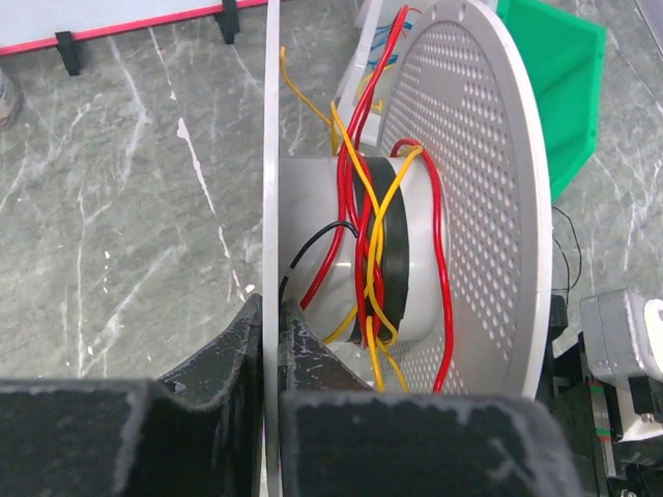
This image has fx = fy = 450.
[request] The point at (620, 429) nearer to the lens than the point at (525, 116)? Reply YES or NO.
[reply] NO.
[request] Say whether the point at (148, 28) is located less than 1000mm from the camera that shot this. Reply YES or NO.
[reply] YES.
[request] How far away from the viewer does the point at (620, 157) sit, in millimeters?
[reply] About 551mm.
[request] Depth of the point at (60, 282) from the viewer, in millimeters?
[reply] About 364mm.
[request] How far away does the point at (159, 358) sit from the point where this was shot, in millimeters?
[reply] About 374mm.
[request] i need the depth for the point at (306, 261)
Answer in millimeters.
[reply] About 154mm.
